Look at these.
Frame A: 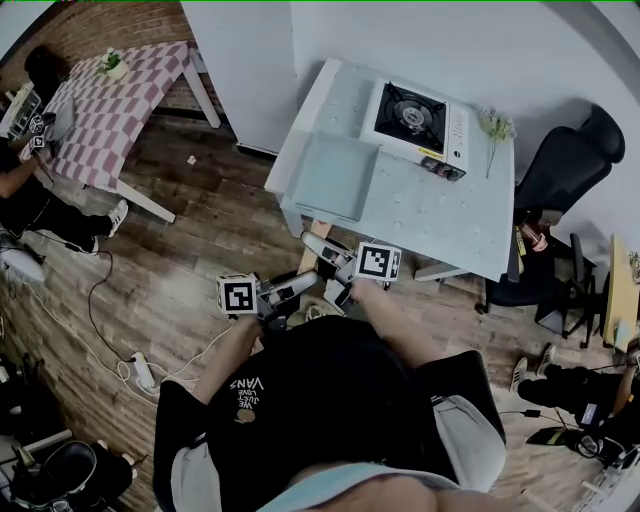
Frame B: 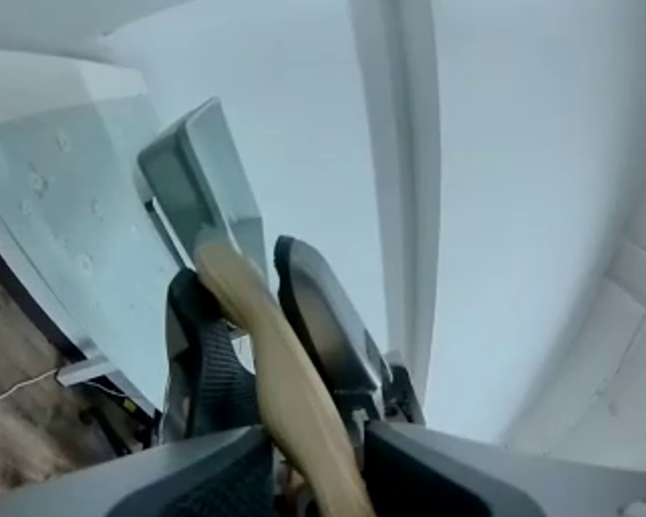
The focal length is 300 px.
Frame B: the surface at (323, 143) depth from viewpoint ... 87 centimeters
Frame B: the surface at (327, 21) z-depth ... 70 centimeters
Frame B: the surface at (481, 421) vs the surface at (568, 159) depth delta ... 119 centimeters
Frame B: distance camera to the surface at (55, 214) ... 21 centimeters
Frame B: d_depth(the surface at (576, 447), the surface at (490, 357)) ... 49 centimeters
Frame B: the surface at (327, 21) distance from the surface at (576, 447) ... 366 centimeters
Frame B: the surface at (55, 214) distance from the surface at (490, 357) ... 194 centimeters
